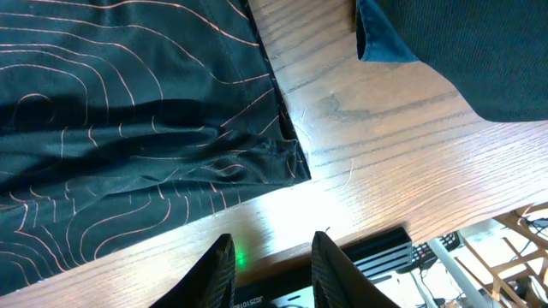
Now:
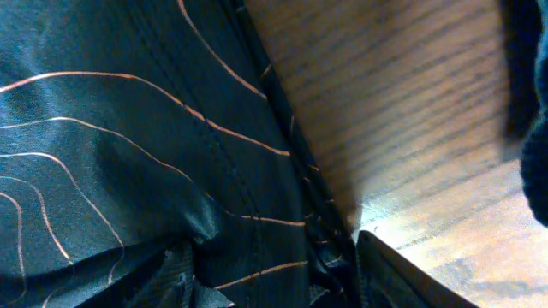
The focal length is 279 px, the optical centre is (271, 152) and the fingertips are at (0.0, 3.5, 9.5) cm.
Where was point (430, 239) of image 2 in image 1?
[316, 81]
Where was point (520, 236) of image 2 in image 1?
[363, 79]
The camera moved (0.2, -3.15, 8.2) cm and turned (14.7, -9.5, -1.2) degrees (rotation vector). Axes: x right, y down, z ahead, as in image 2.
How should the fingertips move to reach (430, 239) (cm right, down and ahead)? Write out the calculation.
In image 1: (316, 81)
Lens distortion: small
Without the rotation = (316, 81) rotated by (-14.7, 9.5, 1.2) degrees = (364, 154)
Shift in y = 154 - 239 = -85 px
Pixels from centre = 154 - 152 = 2 px
Depth = (focal length * move down - pixels from centre * move ahead) / shift = (279 * (-3.15) - 2 * 8.2) / (-85) = (-878.85 - 16.4) / (-85) = -895.25 / (-85) = 10.5 cm
Right of the camera = (x - centre x) * depth / focal length = (430 - 271) * 10.5 / 279 = 6.0 cm
Down from the camera = (y - centre y) * depth / focal length = (239 - 152) * 10.5 / 279 = 3.3 cm
Offset = (right, down, depth) - fingertips = (6.0, 3.3, 10.5) - (0.0, 3.5, 9.5) = (6.0, -0.2, 1.0) cm
Would closing now pinch that exact spot? no
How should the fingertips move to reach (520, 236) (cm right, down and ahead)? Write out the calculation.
In image 1: (363, 79)
Lens distortion: small
Without the rotation = (363, 79) rotated by (-14.7, 9.5, 1.2) degrees = (415, 152)
Shift in x = 415 - 520 = -105 px
Pixels from centre = 415 - 271 = 144 px
Depth = (focal length * move right - pixels from centre * move ahead) / shift = (279 * 0.2 - 144 * 8.2) / (-105) = (55.8 - 1180.8) / (-105) = -1125 / (-105) = 10.7 cm
Right of the camera: about 9.7 cm
Down from the camera: about 3.3 cm
Offset = (right, down, depth) - fingertips = (9.7, 3.3, 10.7) - (0.0, 3.5, 9.5) = (9.7, -0.2, 1.2) cm
Would closing now pinch that exact spot? no
